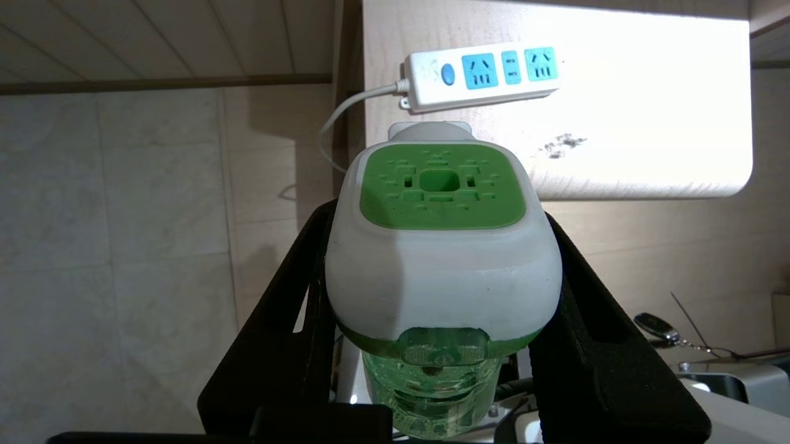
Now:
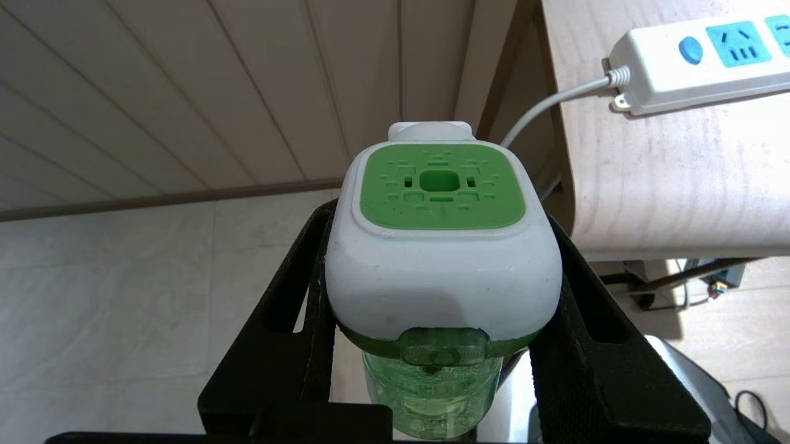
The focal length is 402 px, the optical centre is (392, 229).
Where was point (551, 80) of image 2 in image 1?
[363, 77]
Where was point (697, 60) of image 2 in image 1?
[450, 83]
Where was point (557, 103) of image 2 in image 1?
[362, 99]
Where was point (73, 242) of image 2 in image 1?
out of view
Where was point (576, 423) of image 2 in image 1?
on the gripper
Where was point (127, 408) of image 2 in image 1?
[34, 294]
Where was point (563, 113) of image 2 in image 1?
[366, 107]
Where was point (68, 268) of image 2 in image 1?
out of view
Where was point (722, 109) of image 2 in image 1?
[473, 111]
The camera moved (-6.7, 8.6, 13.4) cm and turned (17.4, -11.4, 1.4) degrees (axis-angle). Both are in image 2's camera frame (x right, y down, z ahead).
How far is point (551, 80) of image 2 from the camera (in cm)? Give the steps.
Same point in image 1: (363, 77)
Lens distortion: small
With the camera's turn undone = (363, 77) rotated by (-17.4, 11.4, -1.4) degrees = (441, 205)
Disparity in y = 205 - 80 = 125 px
Pixels from centre = 205 - 229 = -24 px
Depth = (focal length · move down - pixels from centre · move ahead) / disparity = (402 · 8.6 - (-24) · 13.4) / 125 = (3457.2 - (-321.6)) / 125 = 3778.8 / 125 = 30.2 cm
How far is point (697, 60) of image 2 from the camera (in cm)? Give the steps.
Same point in image 1: (450, 83)
Lens distortion: small
With the camera's turn undone = (450, 83) rotated by (-17.4, 11.4, -1.4) degrees = (527, 205)
Disparity in x = 527 - 697 = -170 px
Pixels from centre = 527 - 392 = 135 px
Depth = (focal length · move right - pixels from centre · move ahead) / disparity = (402 · (-6.7) - 135 · 13.4) / (-170) = (-2693.4 - 1809) / (-170) = -4502.4 / (-170) = 26.5 cm
